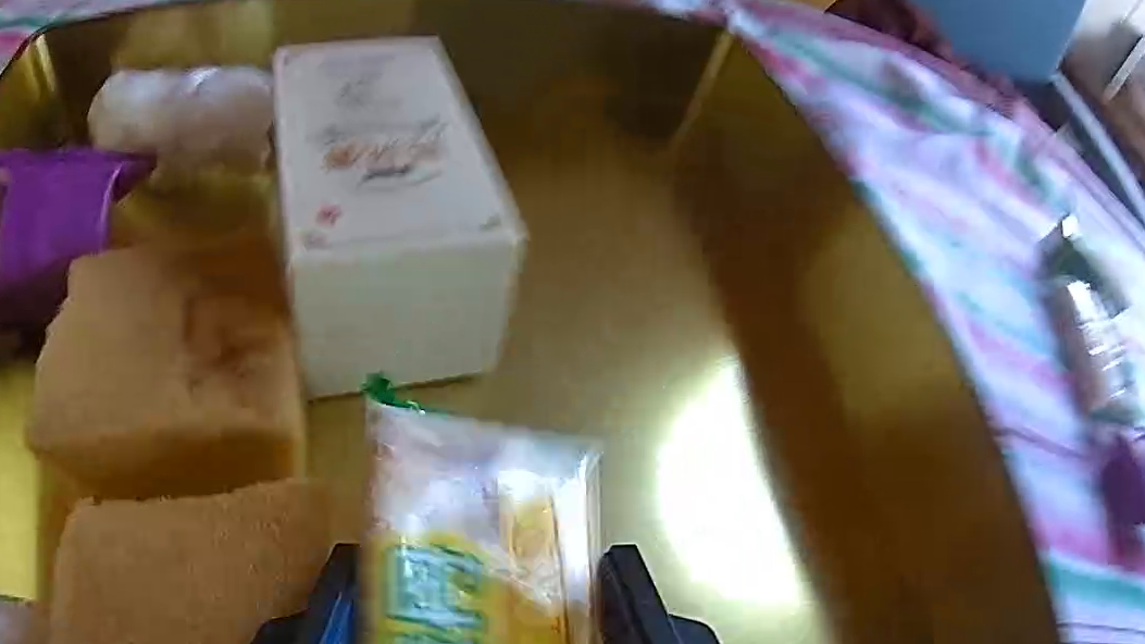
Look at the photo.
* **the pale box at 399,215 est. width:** 5 centimeters
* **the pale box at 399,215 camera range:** 14 centimeters
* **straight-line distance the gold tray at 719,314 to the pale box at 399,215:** 12 centimeters
